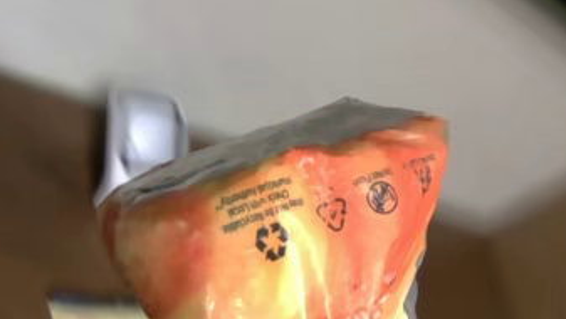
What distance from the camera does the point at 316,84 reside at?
69.2 cm

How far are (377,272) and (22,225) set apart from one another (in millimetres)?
531

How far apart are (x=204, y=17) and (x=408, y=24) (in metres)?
0.229

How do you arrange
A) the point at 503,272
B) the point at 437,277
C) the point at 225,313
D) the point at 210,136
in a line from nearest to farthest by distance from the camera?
the point at 225,313, the point at 210,136, the point at 437,277, the point at 503,272

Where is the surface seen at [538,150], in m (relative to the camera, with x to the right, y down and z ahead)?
(0.421, -0.014, 0.908)

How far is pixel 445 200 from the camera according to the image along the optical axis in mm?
1027

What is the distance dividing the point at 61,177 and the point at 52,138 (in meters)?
0.048

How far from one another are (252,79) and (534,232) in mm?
695

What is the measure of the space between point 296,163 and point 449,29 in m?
0.614

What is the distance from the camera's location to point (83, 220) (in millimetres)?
576

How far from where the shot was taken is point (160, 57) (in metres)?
0.617

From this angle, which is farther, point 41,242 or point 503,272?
point 503,272

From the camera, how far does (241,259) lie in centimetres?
6.8

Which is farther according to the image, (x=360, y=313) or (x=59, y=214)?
(x=59, y=214)

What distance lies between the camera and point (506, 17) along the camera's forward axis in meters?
0.636

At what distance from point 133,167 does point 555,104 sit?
1.972ft

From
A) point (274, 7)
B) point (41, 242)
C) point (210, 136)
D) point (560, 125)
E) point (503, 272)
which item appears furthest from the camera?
point (503, 272)

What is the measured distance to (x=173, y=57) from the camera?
619 mm

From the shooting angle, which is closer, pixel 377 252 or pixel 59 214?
pixel 377 252

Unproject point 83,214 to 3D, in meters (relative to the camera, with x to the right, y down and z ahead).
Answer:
(-0.215, 0.059, 0.580)

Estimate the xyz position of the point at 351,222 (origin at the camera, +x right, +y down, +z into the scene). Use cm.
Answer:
(0.9, 0.9, 7.5)

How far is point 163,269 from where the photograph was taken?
68 mm

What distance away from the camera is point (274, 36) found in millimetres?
612
